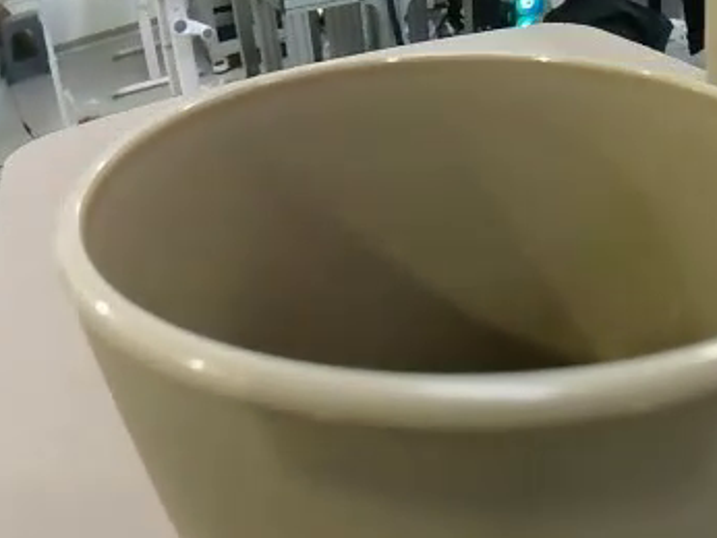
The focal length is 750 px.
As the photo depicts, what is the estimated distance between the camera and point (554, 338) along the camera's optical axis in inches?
4.78

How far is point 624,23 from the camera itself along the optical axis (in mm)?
1962

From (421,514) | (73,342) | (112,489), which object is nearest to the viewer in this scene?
(421,514)

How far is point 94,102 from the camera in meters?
3.605

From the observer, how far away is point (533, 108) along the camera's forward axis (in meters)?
0.107

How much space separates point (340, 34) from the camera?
246.1 centimetres

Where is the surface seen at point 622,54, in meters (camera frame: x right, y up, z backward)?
(0.236, 0.199, -0.640)

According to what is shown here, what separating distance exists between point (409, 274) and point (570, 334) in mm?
28

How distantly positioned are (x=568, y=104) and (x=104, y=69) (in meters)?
4.460

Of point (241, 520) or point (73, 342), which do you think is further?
point (73, 342)

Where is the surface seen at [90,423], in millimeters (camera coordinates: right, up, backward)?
(-117, -64, -307)

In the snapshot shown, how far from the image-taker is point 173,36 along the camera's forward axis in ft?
5.967

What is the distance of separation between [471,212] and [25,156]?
1.895 feet

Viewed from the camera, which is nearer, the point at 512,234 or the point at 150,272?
the point at 150,272

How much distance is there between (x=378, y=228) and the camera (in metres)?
0.117

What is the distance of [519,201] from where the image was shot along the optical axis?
0.373ft

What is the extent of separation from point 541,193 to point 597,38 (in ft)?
2.108
